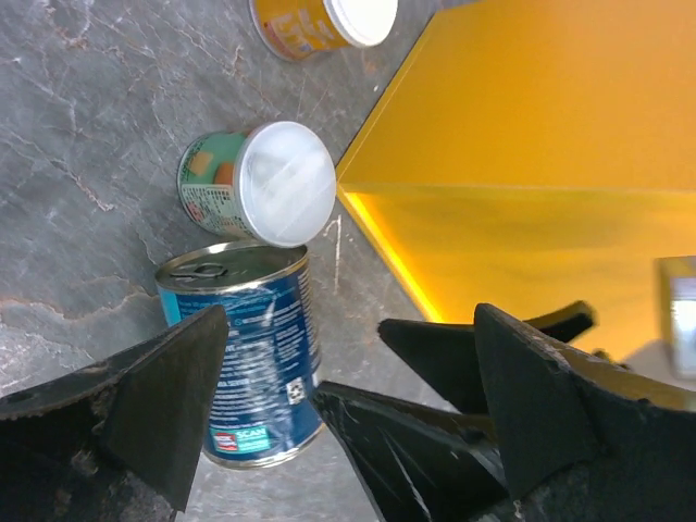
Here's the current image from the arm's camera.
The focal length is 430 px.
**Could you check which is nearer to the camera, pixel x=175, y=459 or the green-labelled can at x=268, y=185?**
pixel x=175, y=459

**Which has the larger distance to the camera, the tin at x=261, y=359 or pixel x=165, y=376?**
tin at x=261, y=359

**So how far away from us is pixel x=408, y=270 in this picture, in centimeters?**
43.3

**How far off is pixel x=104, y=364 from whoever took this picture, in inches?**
3.8

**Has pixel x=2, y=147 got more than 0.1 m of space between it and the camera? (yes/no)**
Yes

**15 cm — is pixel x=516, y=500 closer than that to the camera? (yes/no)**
Yes

